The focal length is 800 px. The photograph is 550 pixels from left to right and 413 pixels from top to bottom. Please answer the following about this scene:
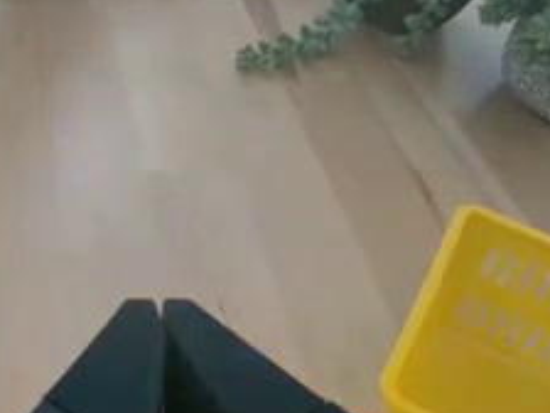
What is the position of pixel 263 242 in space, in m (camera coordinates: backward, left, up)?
(-0.376, 0.007, -0.016)

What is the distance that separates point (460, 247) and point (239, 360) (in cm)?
25.7

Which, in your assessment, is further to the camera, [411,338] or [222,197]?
[222,197]

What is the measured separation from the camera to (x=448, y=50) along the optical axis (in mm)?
550

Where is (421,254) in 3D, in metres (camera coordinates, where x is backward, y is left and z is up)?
(-0.396, -0.065, -0.022)

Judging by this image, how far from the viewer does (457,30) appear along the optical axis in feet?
1.88

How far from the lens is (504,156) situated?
0.47m

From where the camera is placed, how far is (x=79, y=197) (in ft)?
1.21

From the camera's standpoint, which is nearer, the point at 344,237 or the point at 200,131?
the point at 344,237

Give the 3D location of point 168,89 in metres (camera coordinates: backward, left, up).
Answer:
(-0.452, 0.062, 0.066)

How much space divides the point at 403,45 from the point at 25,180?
268 millimetres

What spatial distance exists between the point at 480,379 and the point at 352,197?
11.2 centimetres

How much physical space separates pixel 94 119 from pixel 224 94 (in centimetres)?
8.1

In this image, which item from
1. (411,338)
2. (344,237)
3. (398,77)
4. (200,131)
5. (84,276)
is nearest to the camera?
(411,338)

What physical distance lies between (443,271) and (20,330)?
0.16 meters

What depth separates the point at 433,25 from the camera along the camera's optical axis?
52.9cm

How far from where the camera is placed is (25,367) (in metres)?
0.29

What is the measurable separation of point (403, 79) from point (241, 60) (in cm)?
9.9

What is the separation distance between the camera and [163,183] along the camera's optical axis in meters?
0.39

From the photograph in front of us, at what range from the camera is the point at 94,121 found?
1.357ft

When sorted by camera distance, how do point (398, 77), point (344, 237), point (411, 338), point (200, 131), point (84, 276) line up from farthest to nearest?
point (398, 77) → point (200, 131) → point (344, 237) → point (84, 276) → point (411, 338)

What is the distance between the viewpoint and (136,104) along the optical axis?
433mm

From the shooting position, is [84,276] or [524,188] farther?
[524,188]
